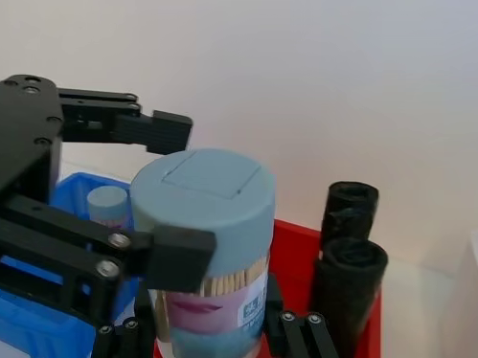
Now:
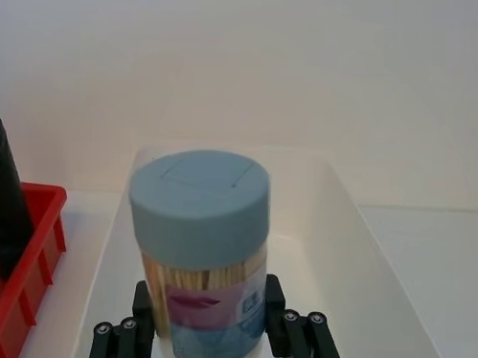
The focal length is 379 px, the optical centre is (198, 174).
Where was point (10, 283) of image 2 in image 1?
[371, 336]
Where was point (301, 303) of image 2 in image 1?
out of view
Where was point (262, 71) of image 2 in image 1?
out of view
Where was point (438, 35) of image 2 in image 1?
out of view
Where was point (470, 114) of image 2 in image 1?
out of view
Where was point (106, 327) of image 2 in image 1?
on the gripper
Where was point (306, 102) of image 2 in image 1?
out of view
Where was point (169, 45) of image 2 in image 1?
out of view
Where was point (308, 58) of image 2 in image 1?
out of view
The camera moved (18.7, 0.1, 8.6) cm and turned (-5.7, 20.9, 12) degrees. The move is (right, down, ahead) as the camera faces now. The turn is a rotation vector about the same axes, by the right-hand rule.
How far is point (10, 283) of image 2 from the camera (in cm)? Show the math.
Match in image 1: (371, 336)
Lens distortion: small
With the camera's turn undone = (371, 336) rotated by (5.7, -20.9, -12) degrees = (242, 259)
Parallax in x = 242 - 10 = 232 px
Pixels from centre = 242 - 198 = 44 px
Depth = (focal length * move right - pixels from centre * move ahead) / parallax = (379 * 18.7 - 44 * 8.6) / 232 = (7087.3 - 378.4) / 232 = 6708.9 / 232 = 28.9 cm
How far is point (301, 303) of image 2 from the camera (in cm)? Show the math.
Match in image 1: out of view, so can't triangulate
Depth by eye ~ 36.1 cm
